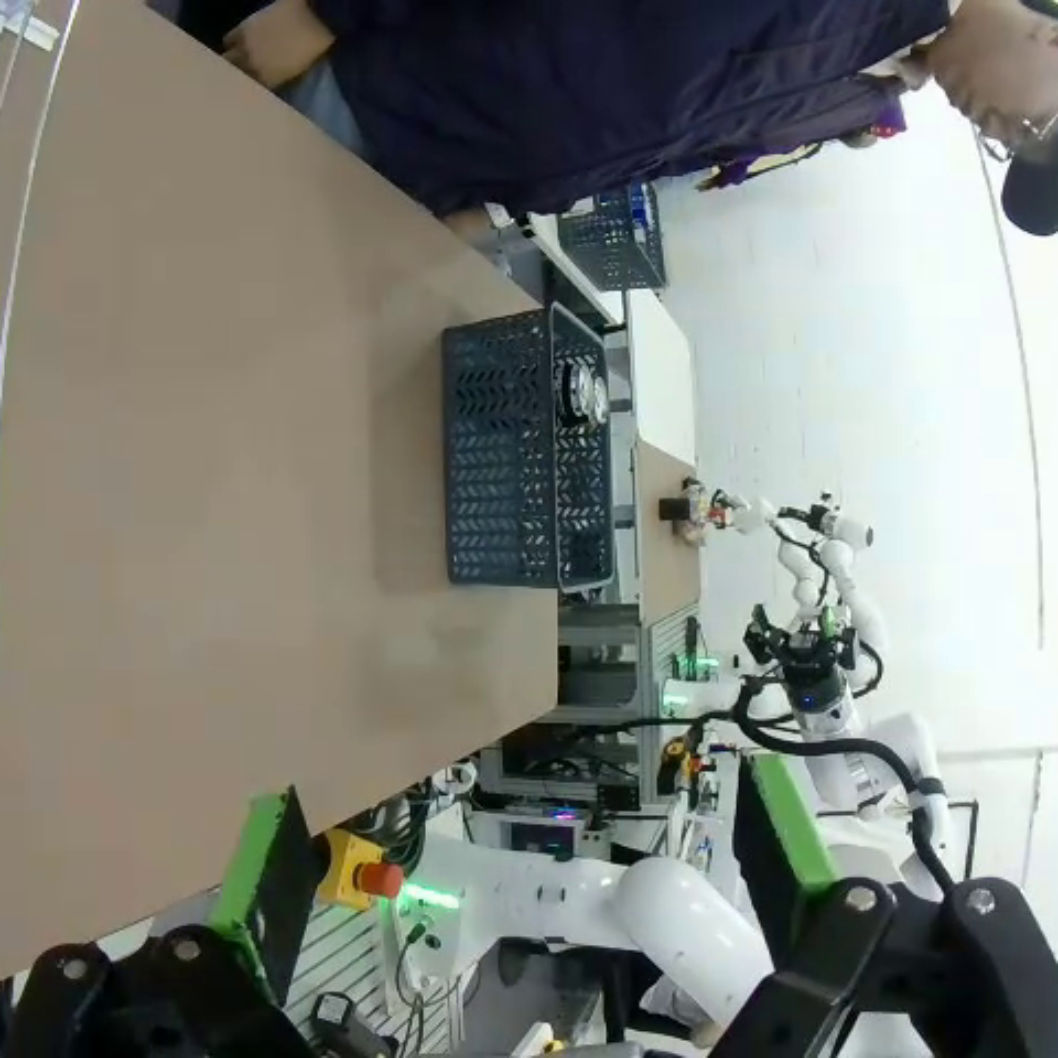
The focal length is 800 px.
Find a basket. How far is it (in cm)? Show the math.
Position in the image: (527, 508)
Edges: (525, 314), (530, 585)
Size in pixels = √((530 - 525)² + (585 - 314)²) = 271 px
Actual size ≈ 27.9 cm
Depth = focal length × actual size / size in pixels = 800 × 27.9 / 271 = 82.4 cm
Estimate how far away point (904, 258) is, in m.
4.23
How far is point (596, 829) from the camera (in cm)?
312.7
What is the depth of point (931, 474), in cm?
415.3
